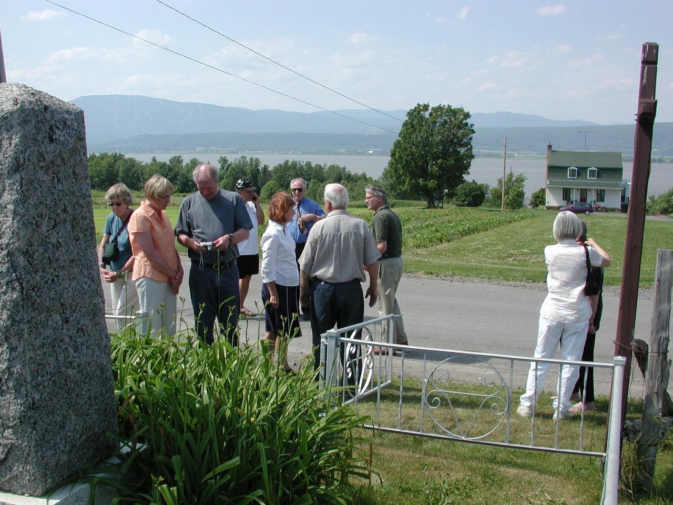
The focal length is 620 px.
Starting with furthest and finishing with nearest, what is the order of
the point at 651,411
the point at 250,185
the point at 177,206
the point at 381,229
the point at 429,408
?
the point at 177,206 > the point at 250,185 > the point at 381,229 > the point at 429,408 > the point at 651,411

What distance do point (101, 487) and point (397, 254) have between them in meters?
5.54

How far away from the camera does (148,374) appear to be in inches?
151

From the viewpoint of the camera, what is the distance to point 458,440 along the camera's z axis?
4793mm

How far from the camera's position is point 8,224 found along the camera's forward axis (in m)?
2.82

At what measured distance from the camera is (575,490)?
14.1 feet

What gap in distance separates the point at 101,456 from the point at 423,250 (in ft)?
69.2

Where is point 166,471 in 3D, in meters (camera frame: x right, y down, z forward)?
(-0.87, 1.12, 3.18)

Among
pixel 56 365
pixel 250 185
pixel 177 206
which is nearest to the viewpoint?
pixel 56 365

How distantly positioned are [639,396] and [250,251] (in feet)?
18.1

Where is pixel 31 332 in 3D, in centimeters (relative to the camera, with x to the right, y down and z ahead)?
(-140, 37, 286)

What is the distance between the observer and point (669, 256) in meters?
4.29

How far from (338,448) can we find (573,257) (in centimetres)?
315

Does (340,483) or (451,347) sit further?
(451,347)

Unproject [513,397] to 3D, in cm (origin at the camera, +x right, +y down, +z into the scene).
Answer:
(183, 150, 641)

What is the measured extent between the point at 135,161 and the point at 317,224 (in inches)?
1882

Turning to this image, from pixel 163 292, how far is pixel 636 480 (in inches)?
178

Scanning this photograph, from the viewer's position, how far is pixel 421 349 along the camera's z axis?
190 inches

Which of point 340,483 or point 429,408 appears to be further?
point 429,408

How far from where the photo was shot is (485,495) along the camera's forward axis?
4172 millimetres

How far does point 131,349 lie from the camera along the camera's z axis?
4.21 m

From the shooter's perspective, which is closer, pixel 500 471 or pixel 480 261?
pixel 500 471

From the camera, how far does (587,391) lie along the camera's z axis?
5949 mm
